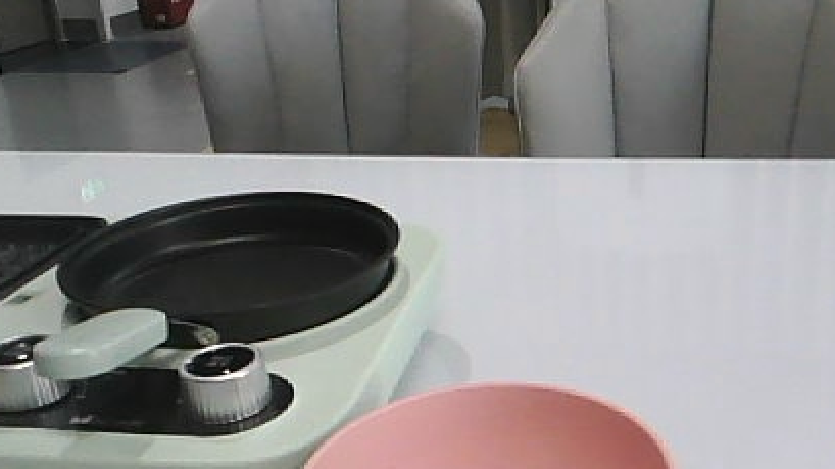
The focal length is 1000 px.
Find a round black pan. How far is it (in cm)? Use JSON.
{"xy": [270, 264], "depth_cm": 54.9}
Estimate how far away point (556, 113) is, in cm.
128.3
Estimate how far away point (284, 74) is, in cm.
174.9
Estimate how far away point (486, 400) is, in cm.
40.6
